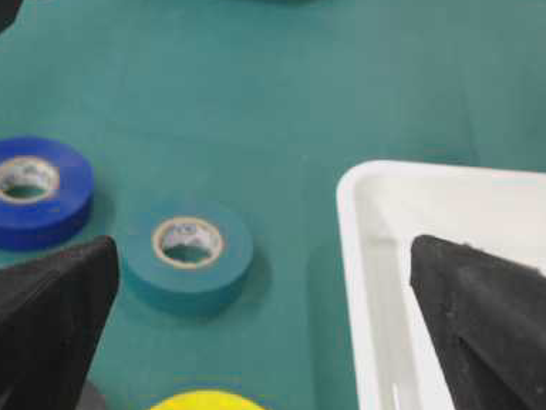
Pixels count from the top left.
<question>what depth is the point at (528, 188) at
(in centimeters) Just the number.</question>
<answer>52.9</answer>
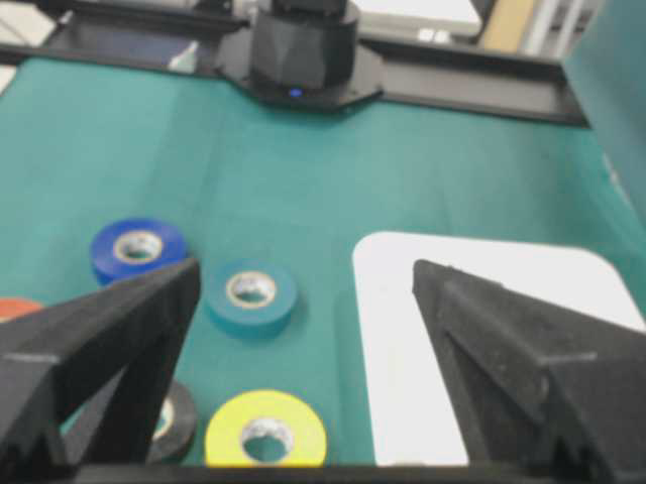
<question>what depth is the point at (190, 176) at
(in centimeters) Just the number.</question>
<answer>62.9</answer>
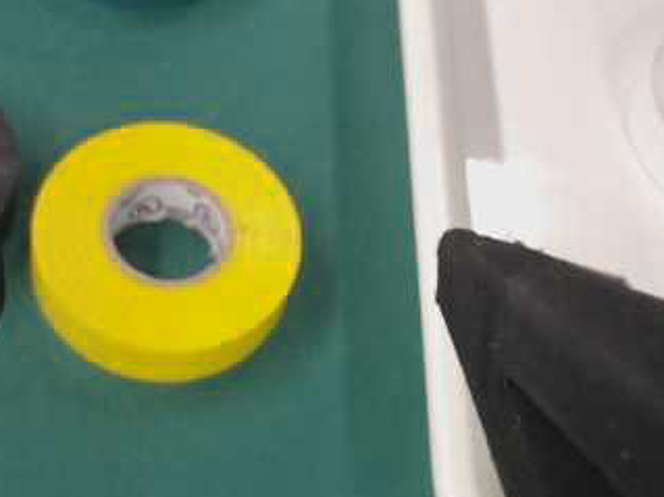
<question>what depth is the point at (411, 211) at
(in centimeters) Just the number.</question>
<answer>41.1</answer>
